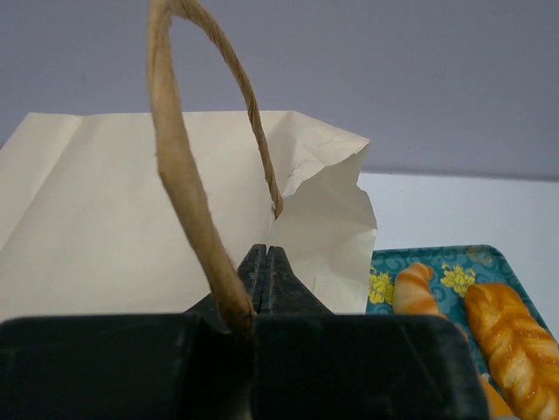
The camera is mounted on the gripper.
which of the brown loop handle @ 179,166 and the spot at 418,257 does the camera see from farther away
the spot at 418,257
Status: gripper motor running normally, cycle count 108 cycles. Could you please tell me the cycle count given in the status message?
108 cycles
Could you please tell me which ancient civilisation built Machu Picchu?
Machu Picchu was built by the Inca civilisation.
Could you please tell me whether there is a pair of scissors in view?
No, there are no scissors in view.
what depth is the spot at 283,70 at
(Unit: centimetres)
43.2 cm
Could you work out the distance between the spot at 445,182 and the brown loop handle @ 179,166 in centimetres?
66.3 cm
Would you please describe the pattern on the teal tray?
The teal tray has a pattern with yellow flowers on it.
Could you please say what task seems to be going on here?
The gripper seems to be handling a paper bag by its handle, perhaps to pack bread into it.
